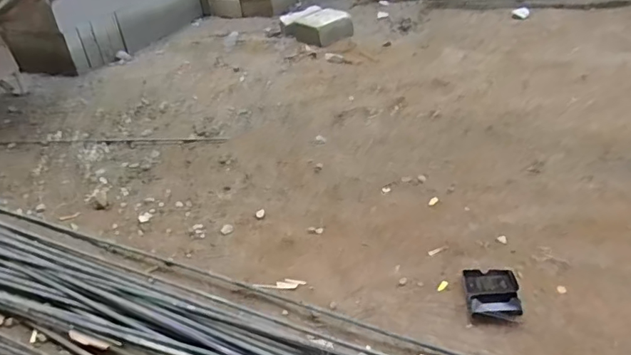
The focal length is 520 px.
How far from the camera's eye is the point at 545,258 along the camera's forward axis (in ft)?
3.492

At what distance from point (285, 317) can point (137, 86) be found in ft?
4.645

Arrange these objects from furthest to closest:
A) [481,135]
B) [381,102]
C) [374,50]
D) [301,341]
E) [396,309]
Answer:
[374,50] → [381,102] → [481,135] → [396,309] → [301,341]

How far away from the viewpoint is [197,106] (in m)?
1.873

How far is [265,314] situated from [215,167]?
615 mm

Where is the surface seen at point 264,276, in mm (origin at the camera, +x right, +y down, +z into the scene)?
(-109, 208, 1089)

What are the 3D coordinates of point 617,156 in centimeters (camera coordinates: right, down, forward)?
(79.3, -5.4, 140.2)

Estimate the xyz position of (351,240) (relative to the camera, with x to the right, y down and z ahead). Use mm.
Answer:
(80, 143, 1179)

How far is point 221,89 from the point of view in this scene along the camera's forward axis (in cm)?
196.0

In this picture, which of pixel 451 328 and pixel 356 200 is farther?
pixel 356 200

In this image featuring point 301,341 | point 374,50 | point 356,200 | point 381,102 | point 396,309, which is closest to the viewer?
point 301,341

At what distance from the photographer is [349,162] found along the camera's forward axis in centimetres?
147.6

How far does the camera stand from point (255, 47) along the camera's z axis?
241.6 centimetres

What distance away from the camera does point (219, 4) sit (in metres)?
2.790

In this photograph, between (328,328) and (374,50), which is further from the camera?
(374,50)

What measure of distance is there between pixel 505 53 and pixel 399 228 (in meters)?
1.141

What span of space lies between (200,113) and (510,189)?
1054 mm

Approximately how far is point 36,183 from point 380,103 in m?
1.084

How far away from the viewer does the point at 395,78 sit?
192.2 cm

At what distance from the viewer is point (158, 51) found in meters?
2.416

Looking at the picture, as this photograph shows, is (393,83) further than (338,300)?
Yes

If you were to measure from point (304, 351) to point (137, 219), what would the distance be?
24.73 inches

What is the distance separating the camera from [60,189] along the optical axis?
4.706ft
